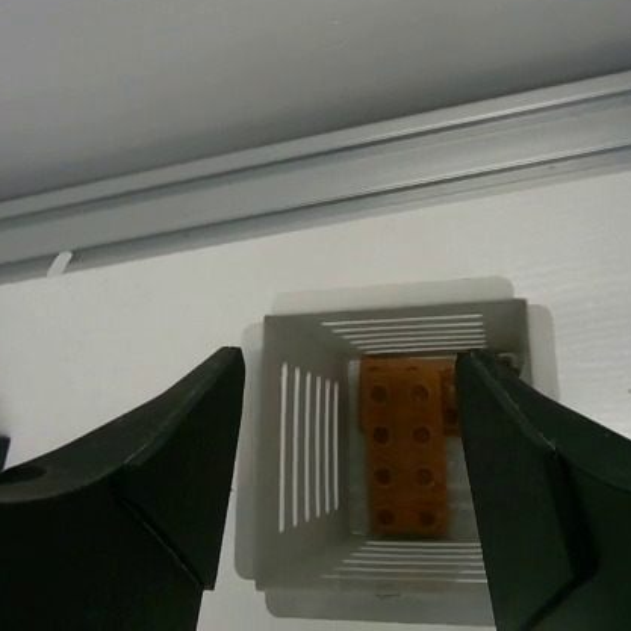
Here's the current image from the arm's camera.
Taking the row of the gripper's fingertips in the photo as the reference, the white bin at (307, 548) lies below it.
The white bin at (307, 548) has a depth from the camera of 19.0 cm.
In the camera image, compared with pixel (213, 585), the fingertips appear higher.
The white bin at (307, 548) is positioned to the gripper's left.
